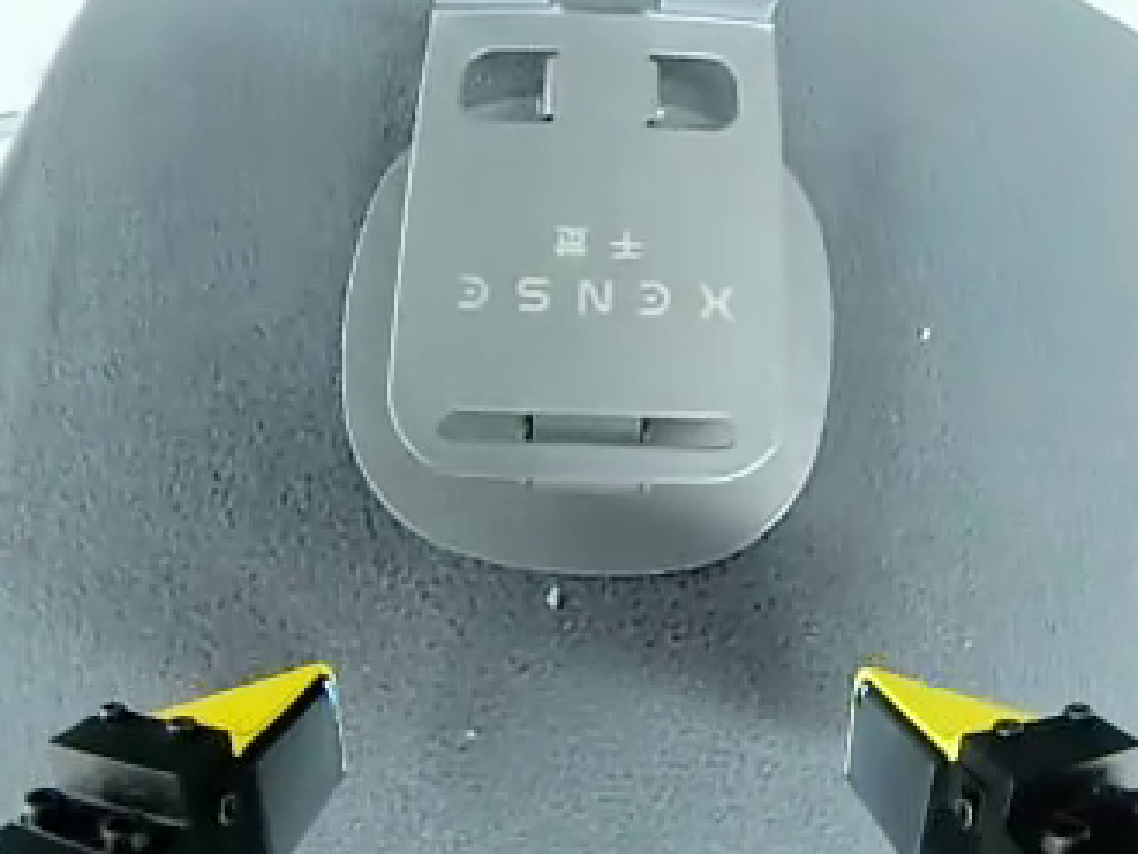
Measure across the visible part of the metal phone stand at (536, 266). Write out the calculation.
Physical span ≈ 8.4 cm
Opposite edges: (352, 258), (829, 281)
Span in pixels = sqrt((829 - 352)^2 + (281 - 258)^2) = 478 px
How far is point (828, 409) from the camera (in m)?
0.122
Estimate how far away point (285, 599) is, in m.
0.117
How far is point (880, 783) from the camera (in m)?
0.088
